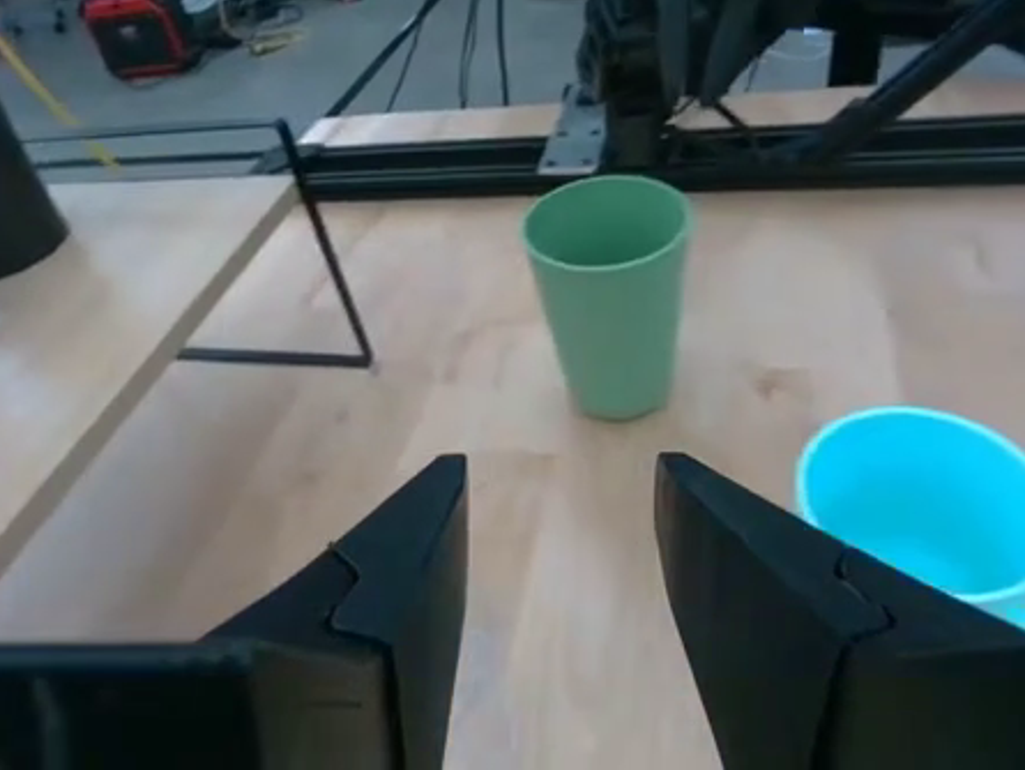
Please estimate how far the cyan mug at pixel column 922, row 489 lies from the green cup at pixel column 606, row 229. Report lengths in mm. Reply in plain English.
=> A straight line from the cyan mug at pixel column 922, row 489 to the green cup at pixel column 606, row 229 would be 202 mm long.
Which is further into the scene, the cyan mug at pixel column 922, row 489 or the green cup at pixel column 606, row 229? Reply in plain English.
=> Of the cyan mug at pixel column 922, row 489 and the green cup at pixel column 606, row 229, the more remote from the camera is the green cup.
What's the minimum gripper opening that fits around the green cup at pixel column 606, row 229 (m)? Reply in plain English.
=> The green cup at pixel column 606, row 229 measures 0.069 m across.
